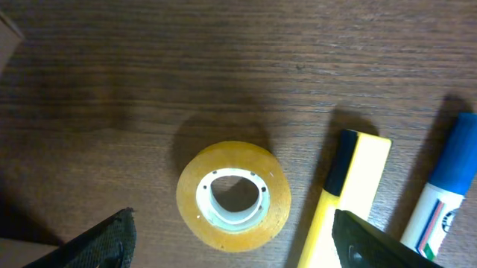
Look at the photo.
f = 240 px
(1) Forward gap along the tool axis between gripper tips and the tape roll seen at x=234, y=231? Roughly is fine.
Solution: The tape roll is 2 centimeters ahead.
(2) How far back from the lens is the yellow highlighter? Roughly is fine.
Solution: 12 centimeters or so.
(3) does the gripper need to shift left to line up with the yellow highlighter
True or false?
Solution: false
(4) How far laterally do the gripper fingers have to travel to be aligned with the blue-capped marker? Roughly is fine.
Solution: Close to 10 centimeters right.
